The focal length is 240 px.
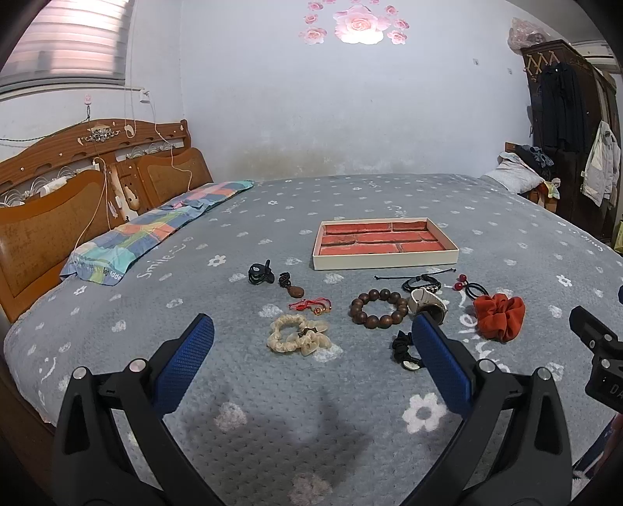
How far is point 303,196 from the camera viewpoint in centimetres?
122.1

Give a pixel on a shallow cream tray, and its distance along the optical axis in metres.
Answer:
(386, 262), 0.496 metres

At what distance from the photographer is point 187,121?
163.5 cm

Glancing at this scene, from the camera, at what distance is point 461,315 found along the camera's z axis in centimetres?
32.2

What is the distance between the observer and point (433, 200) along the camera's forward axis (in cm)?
97.4

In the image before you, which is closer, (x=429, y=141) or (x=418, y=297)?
(x=418, y=297)

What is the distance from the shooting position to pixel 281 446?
18.0 centimetres

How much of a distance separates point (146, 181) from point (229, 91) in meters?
0.998

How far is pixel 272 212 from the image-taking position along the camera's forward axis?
3.265 feet

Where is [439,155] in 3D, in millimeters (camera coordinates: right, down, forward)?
(1010, -730, 1604)

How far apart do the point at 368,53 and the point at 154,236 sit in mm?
1832

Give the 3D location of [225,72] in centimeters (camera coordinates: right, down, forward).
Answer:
(-68.4, -140.9, 145.4)

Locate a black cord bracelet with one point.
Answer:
[423, 281]

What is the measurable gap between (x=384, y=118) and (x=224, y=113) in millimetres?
1237

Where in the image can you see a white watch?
(427,303)

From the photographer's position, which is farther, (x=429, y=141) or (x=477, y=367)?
(x=429, y=141)

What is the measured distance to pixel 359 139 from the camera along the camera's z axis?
5.352ft

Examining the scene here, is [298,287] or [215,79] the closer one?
[298,287]

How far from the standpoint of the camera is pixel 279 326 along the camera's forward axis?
0.328 meters

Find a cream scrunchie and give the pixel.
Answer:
(298, 336)

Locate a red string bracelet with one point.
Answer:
(310, 304)

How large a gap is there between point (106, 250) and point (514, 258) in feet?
4.038

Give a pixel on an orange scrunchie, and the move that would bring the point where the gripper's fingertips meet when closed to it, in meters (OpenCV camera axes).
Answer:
(500, 317), offset (0.264, 0.061, 0.117)
